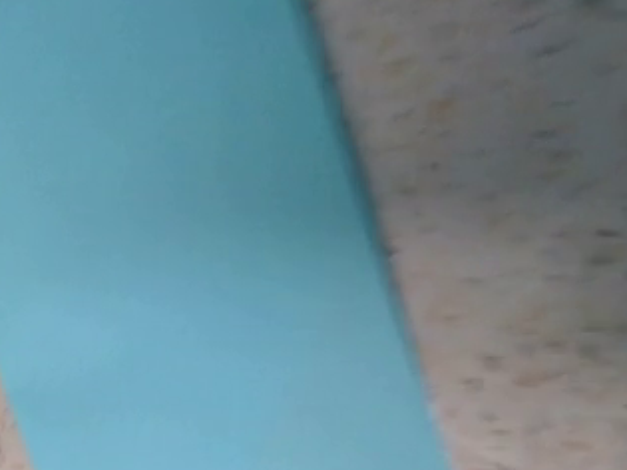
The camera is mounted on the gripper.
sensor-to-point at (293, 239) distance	148 mm
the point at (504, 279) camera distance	133 mm
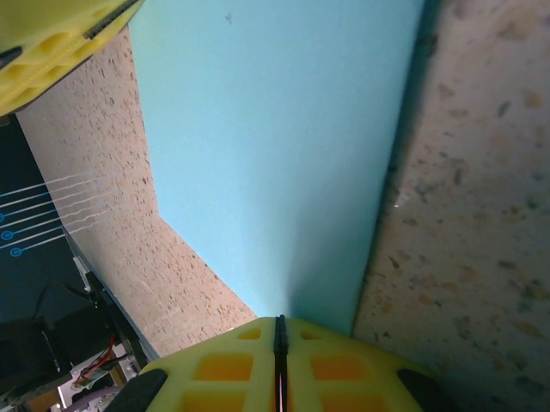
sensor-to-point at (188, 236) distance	133 mm
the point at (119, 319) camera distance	403 mm
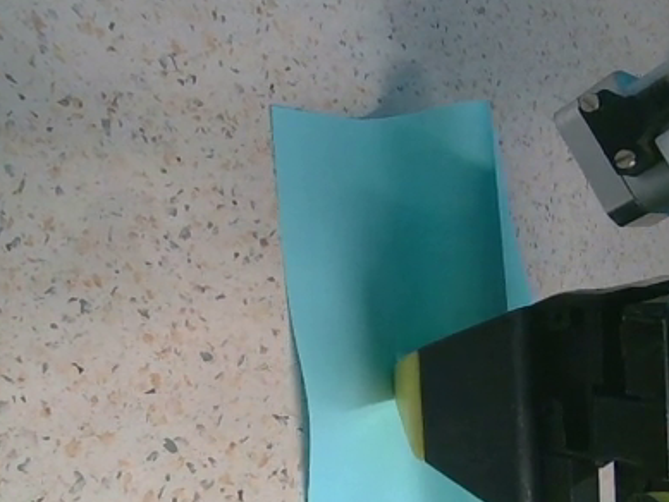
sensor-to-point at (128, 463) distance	166 mm
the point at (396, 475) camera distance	243 mm
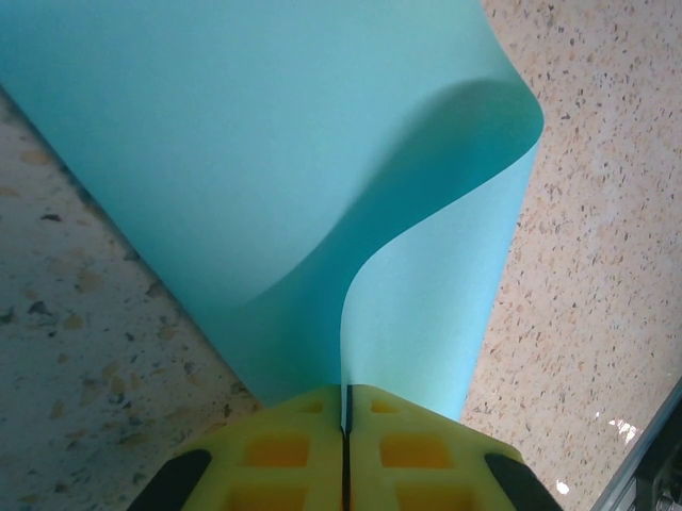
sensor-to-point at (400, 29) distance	92 mm
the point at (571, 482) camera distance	206 mm
